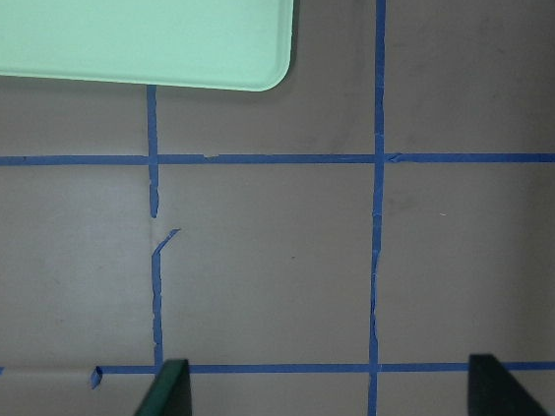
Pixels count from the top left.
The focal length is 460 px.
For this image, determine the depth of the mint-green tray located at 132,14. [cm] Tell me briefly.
Measured from the camera, the mint-green tray located at 132,14 is 46.4 centimeters away.
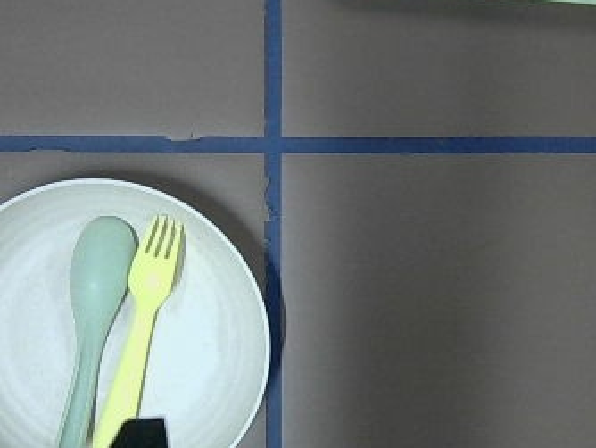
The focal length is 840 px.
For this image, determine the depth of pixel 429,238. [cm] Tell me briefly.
Measured from the camera, pixel 429,238 is 49.7 centimeters away.
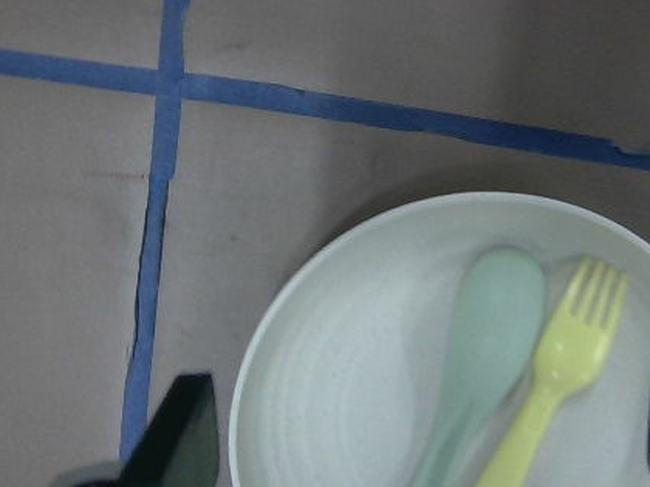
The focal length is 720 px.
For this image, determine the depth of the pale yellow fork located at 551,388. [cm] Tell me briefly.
Measured from the camera, the pale yellow fork located at 551,388 is 27.4 centimeters away.
